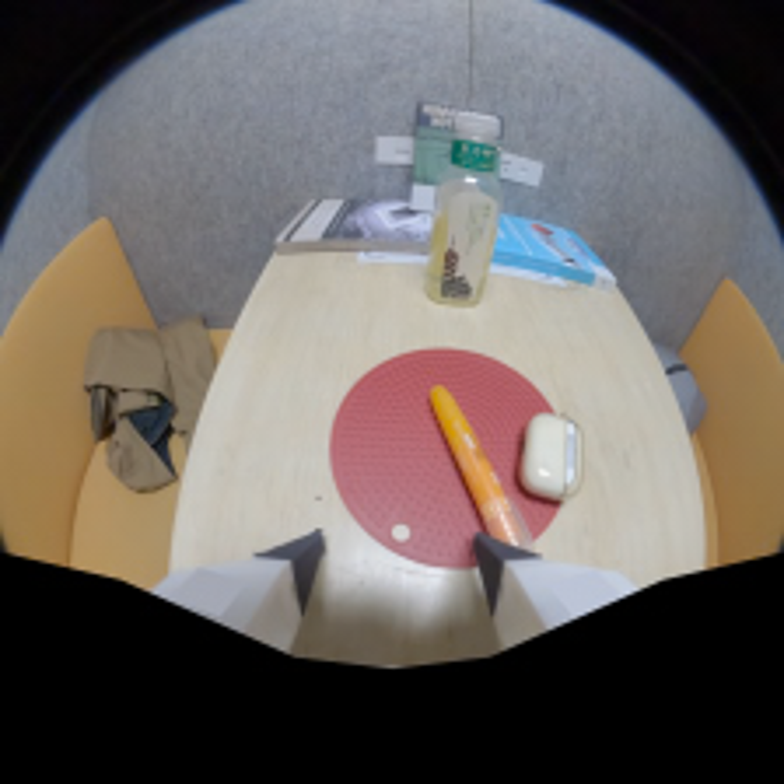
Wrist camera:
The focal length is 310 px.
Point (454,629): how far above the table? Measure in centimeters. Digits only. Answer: 0.0
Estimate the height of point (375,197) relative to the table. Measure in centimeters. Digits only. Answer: 3.1
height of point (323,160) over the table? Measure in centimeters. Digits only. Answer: 10.9
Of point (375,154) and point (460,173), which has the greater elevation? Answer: point (460,173)
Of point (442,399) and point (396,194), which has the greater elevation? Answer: point (396,194)
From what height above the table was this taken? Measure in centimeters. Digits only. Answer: 18.3
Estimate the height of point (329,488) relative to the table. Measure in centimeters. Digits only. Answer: 0.0
